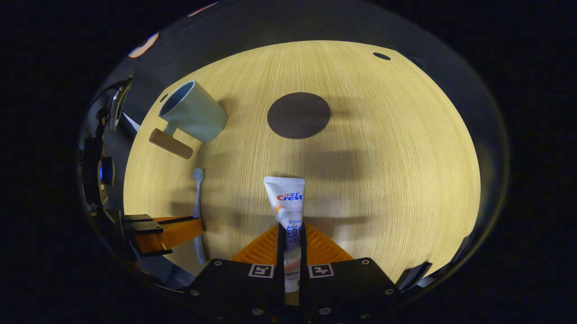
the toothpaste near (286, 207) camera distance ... 14 cm
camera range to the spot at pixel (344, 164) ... 17 cm
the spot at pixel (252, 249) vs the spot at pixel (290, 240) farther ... the spot at pixel (290, 240)
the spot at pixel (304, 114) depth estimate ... 20 cm
